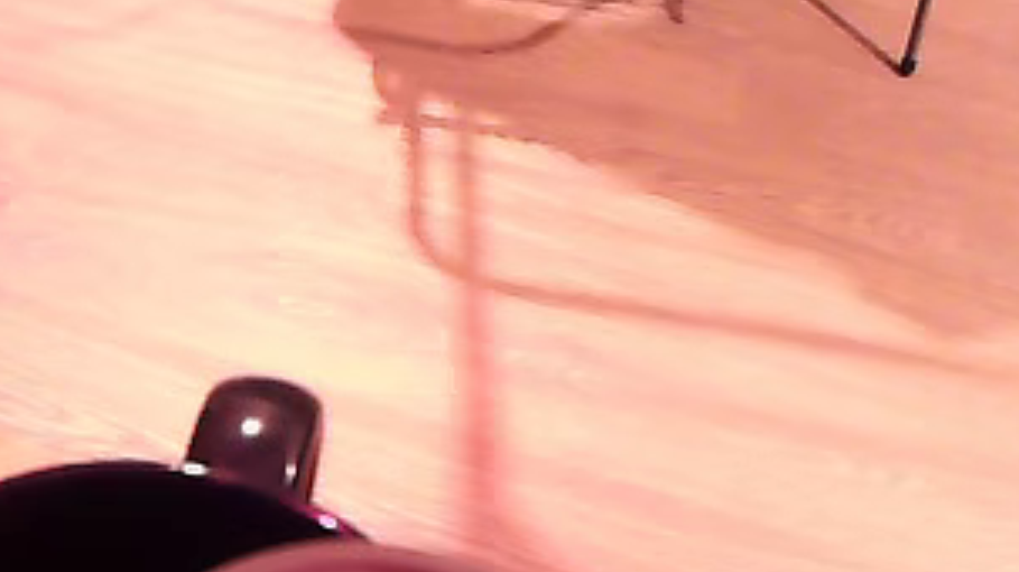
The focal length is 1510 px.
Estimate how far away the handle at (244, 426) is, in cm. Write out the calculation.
Physical size ≈ 1.7 cm
Edge pixels: (199, 410), (319, 454)
Apparent size = √((319 − 199)² + (454 − 410)²) = 128 px
Depth = focal length × physical size / apparent size = 1510 × 1.7 / 128 = 20.1 cm
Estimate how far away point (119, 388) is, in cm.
122.0
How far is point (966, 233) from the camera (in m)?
1.454
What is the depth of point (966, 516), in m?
1.253
